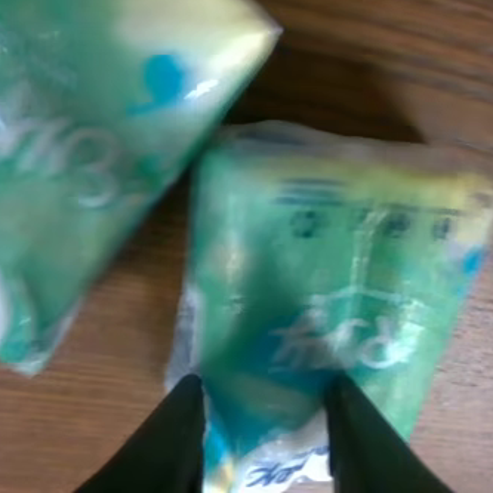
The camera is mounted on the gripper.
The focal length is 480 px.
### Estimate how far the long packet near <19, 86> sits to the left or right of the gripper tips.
Left: 1.3 inches

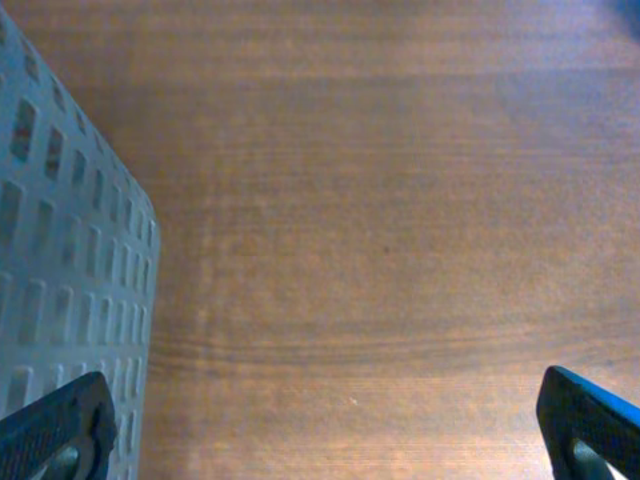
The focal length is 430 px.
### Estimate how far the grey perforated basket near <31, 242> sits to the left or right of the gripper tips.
Left: 5.0 inches

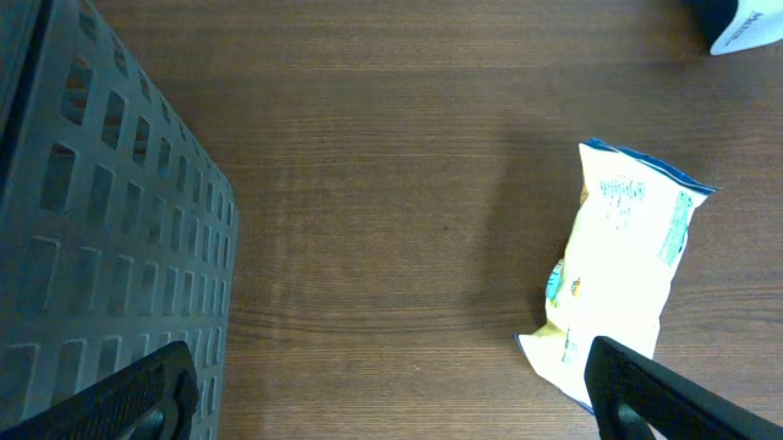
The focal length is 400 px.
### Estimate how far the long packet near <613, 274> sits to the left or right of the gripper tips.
Right: 6.9 inches

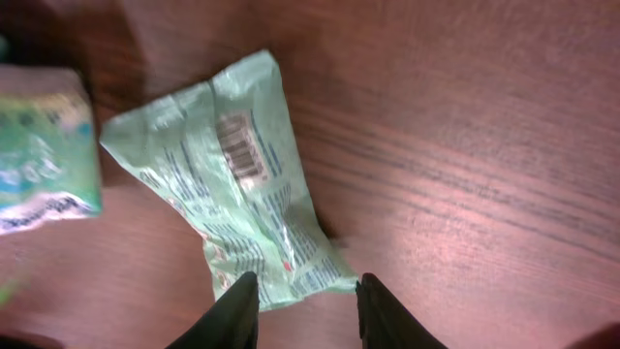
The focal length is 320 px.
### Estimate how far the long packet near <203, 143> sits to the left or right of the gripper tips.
Left: 1.6 inches

